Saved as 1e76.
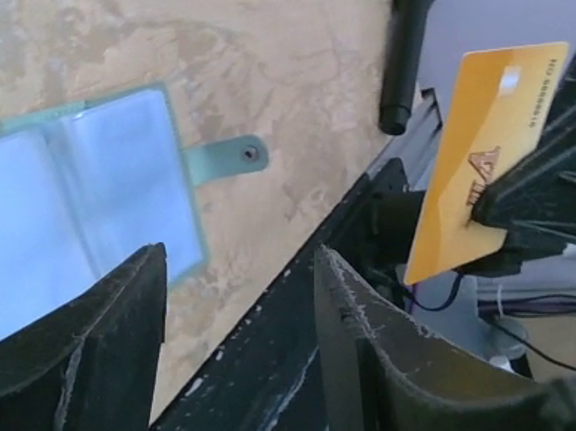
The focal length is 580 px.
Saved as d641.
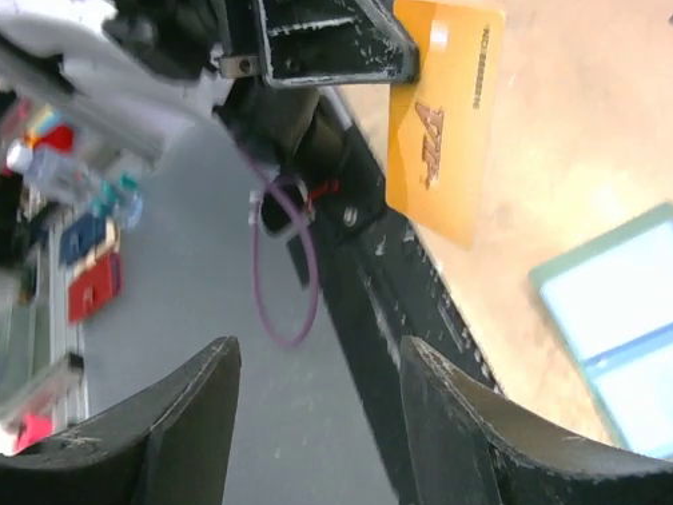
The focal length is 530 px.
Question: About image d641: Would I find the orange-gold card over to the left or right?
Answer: Right.

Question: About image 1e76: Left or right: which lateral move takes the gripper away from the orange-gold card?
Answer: Left.

